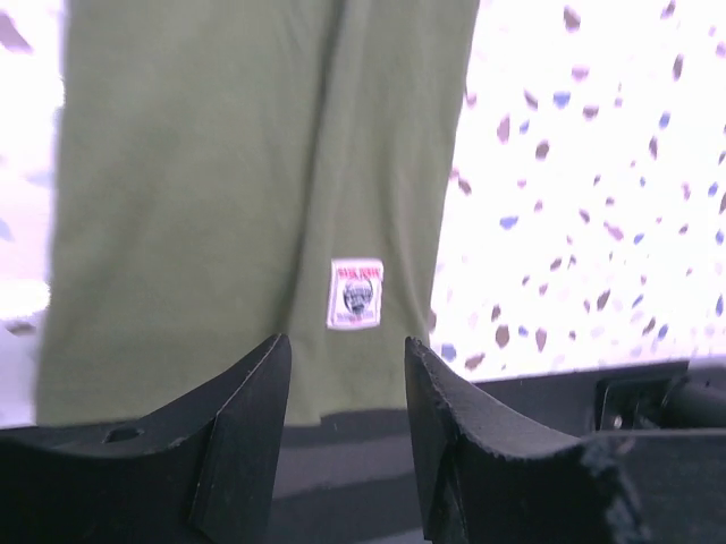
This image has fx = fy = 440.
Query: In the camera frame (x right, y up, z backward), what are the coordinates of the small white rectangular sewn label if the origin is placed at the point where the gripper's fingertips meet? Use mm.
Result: (-1, 23, -139)
